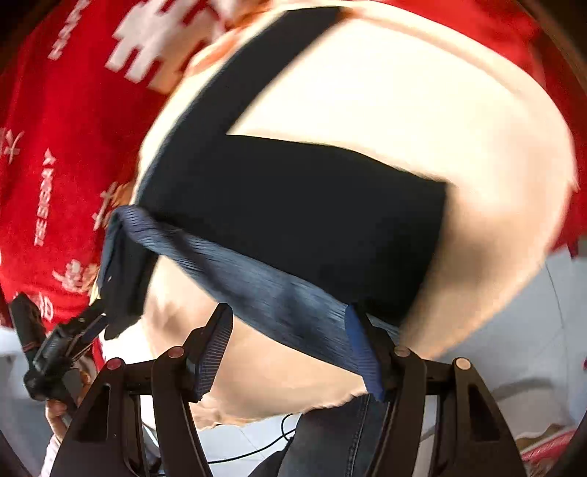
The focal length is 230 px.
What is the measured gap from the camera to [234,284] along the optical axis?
196 millimetres

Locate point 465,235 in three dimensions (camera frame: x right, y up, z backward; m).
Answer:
(0.124, 0.008, -0.124)

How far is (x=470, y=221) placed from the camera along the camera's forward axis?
0.122 m

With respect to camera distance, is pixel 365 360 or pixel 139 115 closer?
pixel 365 360

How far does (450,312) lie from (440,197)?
3.22 inches

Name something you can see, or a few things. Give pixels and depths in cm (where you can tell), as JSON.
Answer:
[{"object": "pants", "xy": [294, 213], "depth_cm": 17.8}, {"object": "ribbed waistband", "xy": [264, 290]}]

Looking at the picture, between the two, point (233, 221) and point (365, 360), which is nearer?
point (365, 360)

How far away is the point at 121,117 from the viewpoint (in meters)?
0.273

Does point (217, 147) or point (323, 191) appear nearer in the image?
point (323, 191)

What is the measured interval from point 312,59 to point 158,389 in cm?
29.9

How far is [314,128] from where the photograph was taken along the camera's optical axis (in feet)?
0.611

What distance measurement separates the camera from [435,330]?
5.12 inches

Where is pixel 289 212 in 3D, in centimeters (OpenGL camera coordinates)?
(0.1, 2.8, -18.0)

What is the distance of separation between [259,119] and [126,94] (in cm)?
27.9

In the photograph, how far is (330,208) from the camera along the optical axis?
165mm

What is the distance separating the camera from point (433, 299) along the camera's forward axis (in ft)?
0.436

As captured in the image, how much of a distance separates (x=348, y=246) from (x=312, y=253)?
28 millimetres

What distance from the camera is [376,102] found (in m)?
0.155
